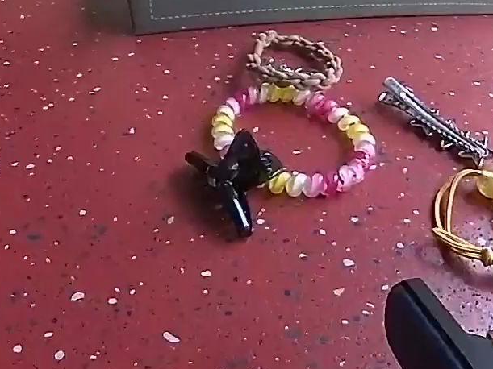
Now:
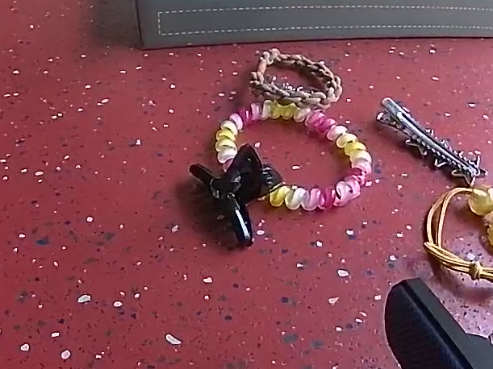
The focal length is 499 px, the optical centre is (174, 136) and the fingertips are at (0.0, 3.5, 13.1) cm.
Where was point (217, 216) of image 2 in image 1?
[215, 206]
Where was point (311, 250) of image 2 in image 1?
[314, 239]
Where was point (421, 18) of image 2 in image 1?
out of view
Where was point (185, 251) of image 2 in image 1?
[181, 244]
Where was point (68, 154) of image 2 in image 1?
[60, 145]
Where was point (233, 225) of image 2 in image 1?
[232, 215]
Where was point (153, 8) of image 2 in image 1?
out of view
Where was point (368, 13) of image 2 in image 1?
out of view
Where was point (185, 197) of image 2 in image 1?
[182, 187]
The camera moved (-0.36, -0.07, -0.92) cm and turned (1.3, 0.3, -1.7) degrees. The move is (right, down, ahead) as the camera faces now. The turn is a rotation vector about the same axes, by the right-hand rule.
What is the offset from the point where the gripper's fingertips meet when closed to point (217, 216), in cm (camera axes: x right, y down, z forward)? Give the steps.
In image 1: (215, 206)
Lens distortion: small
Without the rotation = (215, 206) rotated by (-1.3, -0.3, 1.7) degrees = (210, 219)
Shift in x = 210 − 217 = -7 px, too small to triangulate
Depth ≈ 20.1 cm
Right of the camera = (x − centre x) × depth ÷ focal length = (217 − 174) × 20.1 ÷ 499 = 1.7 cm
Down from the camera = (y − centre y) × depth ÷ focal length = (216 − 136) × 20.1 ÷ 499 = 3.2 cm
Offset = (right, down, depth) − fingertips = (1.7, 3.2, 20.1) − (0.0, 3.5, 13.1) = (1.7, -0.3, 7.0) cm
Between the fingers? no
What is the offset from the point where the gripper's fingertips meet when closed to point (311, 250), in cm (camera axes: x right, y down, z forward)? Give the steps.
In image 1: (314, 239)
Lens distortion: small
Without the rotation = (314, 239) rotated by (-1.3, -0.3, 1.7) degrees = (309, 255)
Shift in y = 255 − 250 = 5 px, too small to triangulate
Depth ≈ 18.4 cm
Right of the camera ≈ 5.3 cm
Down from the camera ≈ 4.4 cm
Offset = (right, down, depth) − fingertips = (5.3, 4.4, 18.4) − (0.0, 3.5, 13.1) = (5.3, 0.9, 5.3) cm
Between the fingers? no
